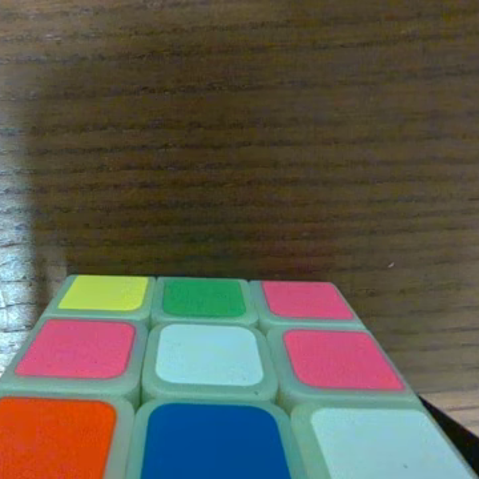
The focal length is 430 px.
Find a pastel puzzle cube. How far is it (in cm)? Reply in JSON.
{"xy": [193, 300], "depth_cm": 7.9}
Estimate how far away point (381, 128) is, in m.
0.08
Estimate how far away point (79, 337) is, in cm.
6.7
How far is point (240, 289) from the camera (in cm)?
8.4
